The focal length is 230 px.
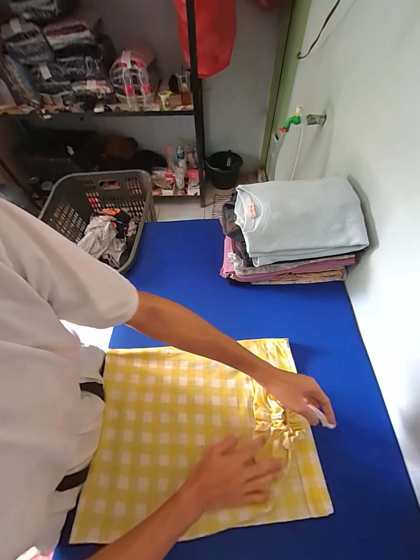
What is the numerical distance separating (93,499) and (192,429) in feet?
0.696

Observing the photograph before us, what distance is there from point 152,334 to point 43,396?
164 mm

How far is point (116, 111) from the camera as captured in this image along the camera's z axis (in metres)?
1.512

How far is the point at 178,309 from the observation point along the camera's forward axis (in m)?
0.396

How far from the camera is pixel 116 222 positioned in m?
1.074

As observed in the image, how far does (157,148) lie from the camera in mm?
1978

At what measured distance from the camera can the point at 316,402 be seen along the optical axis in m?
0.421

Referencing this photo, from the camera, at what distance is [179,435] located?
0.496 metres

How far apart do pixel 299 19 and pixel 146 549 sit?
2.042 metres

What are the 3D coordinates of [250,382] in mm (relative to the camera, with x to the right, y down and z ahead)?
(94, 237, 539)

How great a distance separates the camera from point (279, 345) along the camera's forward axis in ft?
1.919

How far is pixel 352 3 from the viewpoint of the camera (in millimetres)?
620

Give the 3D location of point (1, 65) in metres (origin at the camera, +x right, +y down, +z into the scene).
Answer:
(-1.227, -1.260, 1.371)

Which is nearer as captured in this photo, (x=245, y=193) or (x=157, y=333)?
(x=157, y=333)

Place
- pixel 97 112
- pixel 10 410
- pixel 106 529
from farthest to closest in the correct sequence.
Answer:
1. pixel 97 112
2. pixel 106 529
3. pixel 10 410

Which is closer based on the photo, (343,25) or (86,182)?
(343,25)

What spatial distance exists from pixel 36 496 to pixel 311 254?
0.639m

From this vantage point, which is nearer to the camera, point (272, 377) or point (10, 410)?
point (10, 410)

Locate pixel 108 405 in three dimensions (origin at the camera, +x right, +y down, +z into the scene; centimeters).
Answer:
(-23.0, 28.3, 52.6)

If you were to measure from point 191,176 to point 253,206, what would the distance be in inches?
61.55

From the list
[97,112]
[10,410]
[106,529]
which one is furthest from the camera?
[97,112]

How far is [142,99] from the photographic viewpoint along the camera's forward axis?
1445 mm

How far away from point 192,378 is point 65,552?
345mm
